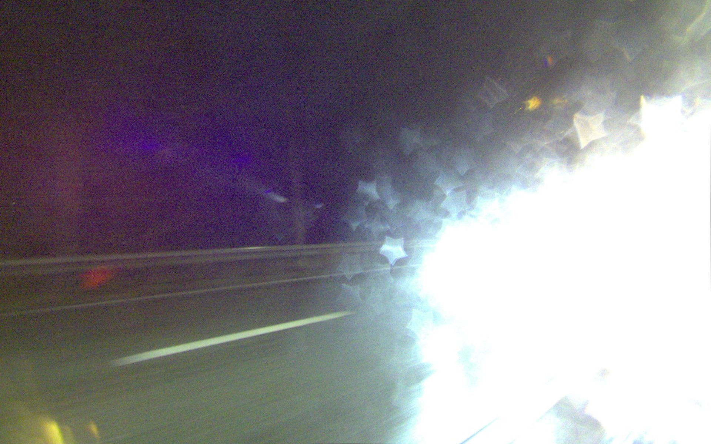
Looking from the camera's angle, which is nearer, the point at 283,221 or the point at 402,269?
the point at 402,269

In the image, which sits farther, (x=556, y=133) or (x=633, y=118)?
(x=556, y=133)

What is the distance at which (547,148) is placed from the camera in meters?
30.5

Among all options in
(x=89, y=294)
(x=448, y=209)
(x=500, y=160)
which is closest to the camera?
(x=89, y=294)

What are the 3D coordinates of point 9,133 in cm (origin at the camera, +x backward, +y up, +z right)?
(-986, 218, -916)

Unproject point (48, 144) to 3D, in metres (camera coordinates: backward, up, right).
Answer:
(-9.11, 1.76, -7.50)

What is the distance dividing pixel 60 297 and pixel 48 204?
11.4 ft

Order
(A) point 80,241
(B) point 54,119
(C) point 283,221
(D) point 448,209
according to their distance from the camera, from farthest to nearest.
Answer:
1. (C) point 283,221
2. (D) point 448,209
3. (A) point 80,241
4. (B) point 54,119

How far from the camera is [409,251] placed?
50.3 ft

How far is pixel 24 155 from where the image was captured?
10.1 metres

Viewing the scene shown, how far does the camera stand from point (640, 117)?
26241 mm

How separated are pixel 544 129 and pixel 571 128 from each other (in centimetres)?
224

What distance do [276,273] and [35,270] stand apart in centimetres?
482

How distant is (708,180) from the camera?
62.7 metres

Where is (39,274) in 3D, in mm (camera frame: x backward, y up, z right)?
(-6488, -967, -5489)

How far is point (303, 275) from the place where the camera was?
9571mm

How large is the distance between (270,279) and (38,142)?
22.5ft

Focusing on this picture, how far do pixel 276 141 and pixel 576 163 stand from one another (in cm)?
2268

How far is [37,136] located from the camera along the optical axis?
29.1 ft

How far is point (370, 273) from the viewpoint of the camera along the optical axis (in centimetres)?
1067

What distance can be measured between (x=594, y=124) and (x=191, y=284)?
29586 millimetres

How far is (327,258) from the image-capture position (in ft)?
44.4
